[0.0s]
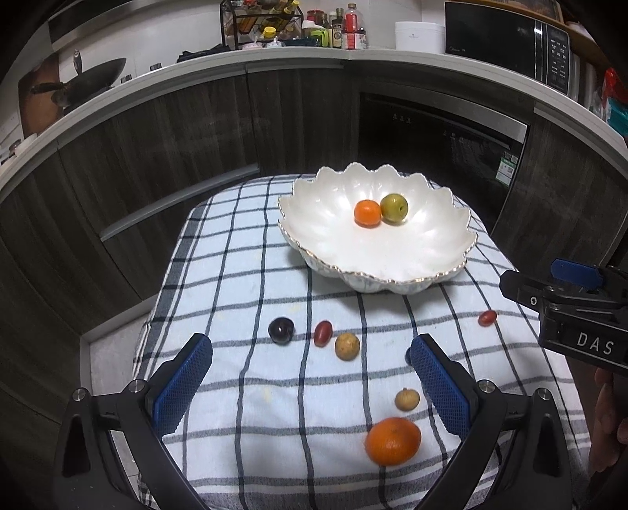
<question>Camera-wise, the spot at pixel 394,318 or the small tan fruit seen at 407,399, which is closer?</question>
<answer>The small tan fruit seen at 407,399.</answer>
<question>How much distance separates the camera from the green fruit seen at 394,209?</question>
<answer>35.9 centimetres.</answer>
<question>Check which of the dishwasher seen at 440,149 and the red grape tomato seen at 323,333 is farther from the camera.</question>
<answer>The dishwasher.</answer>
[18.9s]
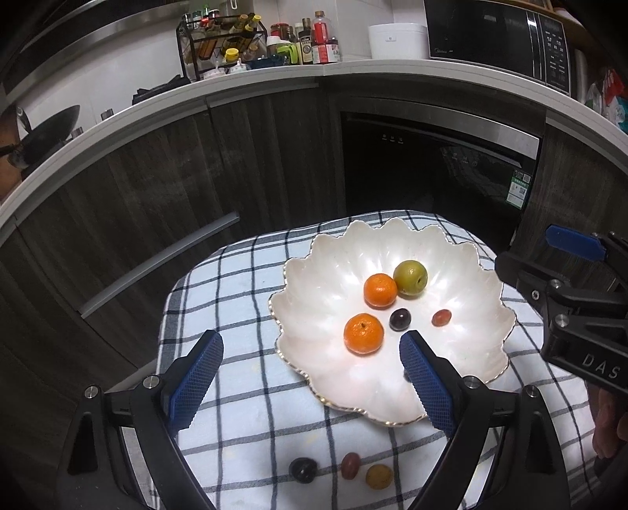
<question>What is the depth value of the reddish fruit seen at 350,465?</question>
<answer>16.6 centimetres.</answer>
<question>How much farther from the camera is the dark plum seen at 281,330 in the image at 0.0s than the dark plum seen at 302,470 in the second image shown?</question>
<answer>7.9 centimetres.</answer>
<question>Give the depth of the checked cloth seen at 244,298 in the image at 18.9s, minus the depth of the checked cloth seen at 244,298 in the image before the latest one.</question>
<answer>5.7 centimetres.</answer>
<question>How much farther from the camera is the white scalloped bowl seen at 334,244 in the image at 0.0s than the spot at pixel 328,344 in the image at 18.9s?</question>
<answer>8.1 centimetres.</answer>
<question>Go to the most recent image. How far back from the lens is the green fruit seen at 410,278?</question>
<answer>29.0 centimetres.</answer>
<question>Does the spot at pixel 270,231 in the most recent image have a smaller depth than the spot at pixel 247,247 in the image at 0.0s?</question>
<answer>No.</answer>
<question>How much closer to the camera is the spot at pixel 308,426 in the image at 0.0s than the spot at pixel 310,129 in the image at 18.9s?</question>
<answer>49.1 centimetres.</answer>
